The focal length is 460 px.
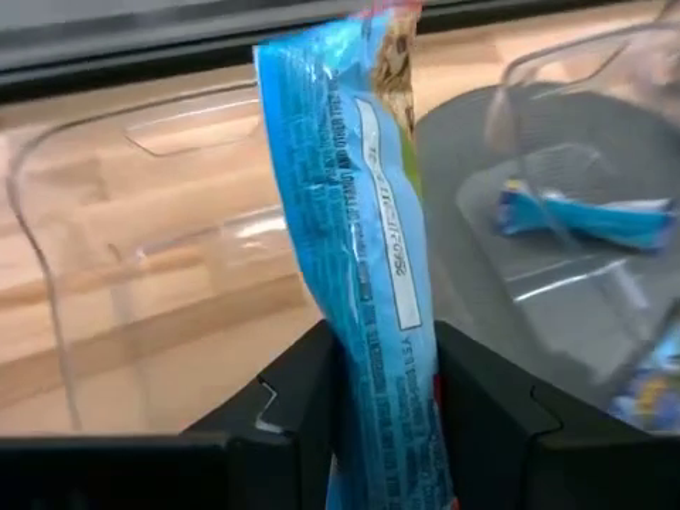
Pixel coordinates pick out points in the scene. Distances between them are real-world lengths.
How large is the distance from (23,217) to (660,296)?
440 millimetres

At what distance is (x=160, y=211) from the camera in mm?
305

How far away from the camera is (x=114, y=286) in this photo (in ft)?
0.916

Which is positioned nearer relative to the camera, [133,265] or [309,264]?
[309,264]

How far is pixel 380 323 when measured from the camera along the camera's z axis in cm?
8.5

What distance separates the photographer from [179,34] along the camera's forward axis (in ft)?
1.195

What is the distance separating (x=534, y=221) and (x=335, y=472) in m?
0.274

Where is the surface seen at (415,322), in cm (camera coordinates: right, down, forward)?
(1.4, 1.3, 8.7)

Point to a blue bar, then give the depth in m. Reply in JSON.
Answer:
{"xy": [359, 241], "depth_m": 0.087}

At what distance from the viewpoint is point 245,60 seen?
14.62 inches

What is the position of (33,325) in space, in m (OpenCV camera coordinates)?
(-0.178, 0.041, 0.263)

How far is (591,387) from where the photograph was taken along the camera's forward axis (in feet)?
0.960

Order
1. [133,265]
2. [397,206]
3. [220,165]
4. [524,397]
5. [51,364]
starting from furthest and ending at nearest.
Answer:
[220,165], [133,265], [51,364], [397,206], [524,397]

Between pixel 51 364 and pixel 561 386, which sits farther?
pixel 561 386

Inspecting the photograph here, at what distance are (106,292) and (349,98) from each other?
240mm

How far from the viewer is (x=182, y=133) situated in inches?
13.20

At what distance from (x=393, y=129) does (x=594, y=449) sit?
0.070 meters

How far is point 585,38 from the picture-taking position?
0.446 m
